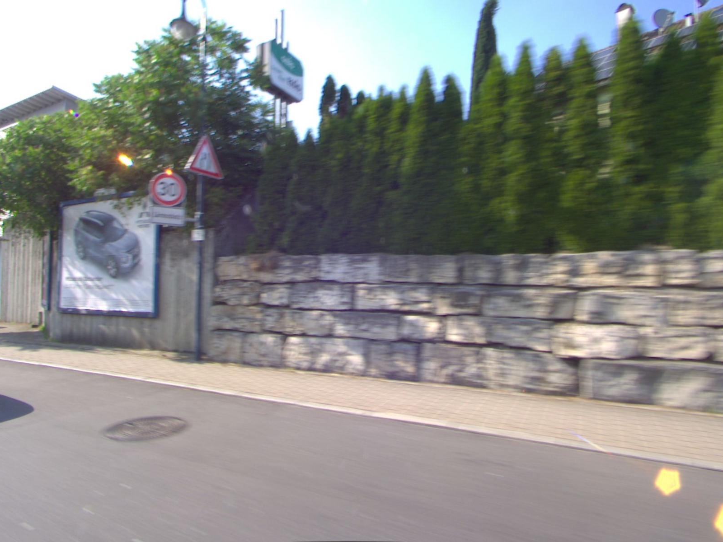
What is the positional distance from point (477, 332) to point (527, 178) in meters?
2.35

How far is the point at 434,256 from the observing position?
730cm

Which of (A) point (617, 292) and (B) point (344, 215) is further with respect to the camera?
(B) point (344, 215)

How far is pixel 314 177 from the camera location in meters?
8.51

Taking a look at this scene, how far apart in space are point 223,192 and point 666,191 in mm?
7858

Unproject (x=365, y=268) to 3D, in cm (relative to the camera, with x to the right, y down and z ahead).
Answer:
(6, -4, 757)

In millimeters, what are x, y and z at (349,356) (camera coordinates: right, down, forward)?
(-204, 1340, 7205)

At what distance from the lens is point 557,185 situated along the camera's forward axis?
6.68 m

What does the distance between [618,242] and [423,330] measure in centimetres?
293

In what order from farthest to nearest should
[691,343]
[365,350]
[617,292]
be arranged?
[365,350] → [617,292] → [691,343]

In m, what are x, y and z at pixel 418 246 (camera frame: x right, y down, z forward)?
(0.94, -0.39, 7.42)

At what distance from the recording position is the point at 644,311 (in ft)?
18.8

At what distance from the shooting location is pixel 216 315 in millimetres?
8708

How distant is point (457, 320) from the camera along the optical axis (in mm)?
6633

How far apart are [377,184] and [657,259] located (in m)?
4.34

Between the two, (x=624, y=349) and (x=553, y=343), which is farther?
(x=553, y=343)

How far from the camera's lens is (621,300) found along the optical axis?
230 inches

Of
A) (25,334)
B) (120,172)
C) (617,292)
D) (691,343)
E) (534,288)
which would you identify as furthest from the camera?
(25,334)

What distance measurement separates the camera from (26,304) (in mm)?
18077

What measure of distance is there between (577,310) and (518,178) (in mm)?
2084

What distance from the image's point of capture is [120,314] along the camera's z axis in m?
10.0

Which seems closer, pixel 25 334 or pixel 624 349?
pixel 624 349

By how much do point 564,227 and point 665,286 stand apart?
4.70ft
